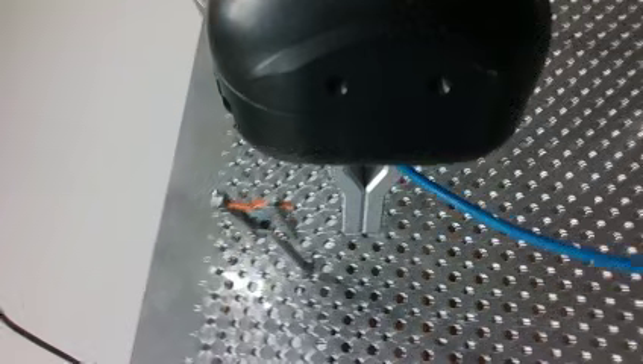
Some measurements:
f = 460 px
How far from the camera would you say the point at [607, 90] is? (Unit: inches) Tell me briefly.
The z-distance from the camera to the point at [607, 90] is 15.7 inches.
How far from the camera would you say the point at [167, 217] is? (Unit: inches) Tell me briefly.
The z-distance from the camera to the point at [167, 217] is 16.2 inches.
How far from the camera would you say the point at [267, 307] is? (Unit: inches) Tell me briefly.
The z-distance from the camera to the point at [267, 307] is 14.7 inches.
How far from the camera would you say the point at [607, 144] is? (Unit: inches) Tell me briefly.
The z-distance from the camera to the point at [607, 144] is 15.1 inches.
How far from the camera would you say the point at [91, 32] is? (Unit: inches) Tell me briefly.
The z-distance from the camera to the point at [91, 32] is 20.5 inches.
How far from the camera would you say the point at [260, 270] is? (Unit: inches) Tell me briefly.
The z-distance from the camera to the point at [260, 270] is 15.1 inches.
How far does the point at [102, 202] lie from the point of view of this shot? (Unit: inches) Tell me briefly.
From where the picture was taken, the point at [102, 202] is about 16.9 inches away.
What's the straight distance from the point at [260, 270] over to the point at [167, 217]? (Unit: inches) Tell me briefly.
Taking depth into account, the point at [260, 270] and the point at [167, 217] are 3.9 inches apart.
